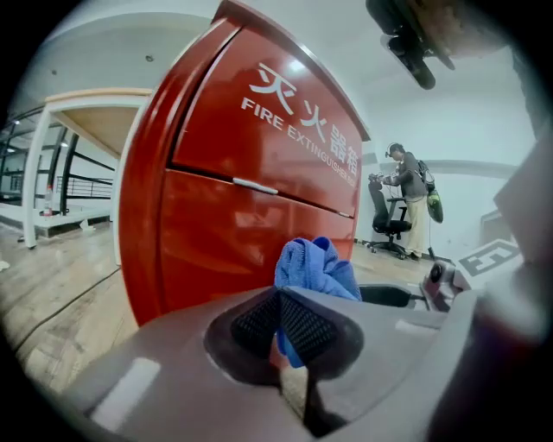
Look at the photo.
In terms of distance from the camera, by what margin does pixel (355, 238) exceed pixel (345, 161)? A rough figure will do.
1.9m
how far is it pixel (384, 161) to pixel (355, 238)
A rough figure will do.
1.4m
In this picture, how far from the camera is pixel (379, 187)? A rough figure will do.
1.7m
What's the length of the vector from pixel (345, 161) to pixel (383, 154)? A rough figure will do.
2.5m
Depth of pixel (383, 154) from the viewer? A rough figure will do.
1.7m
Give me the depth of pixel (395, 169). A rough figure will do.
1.6m
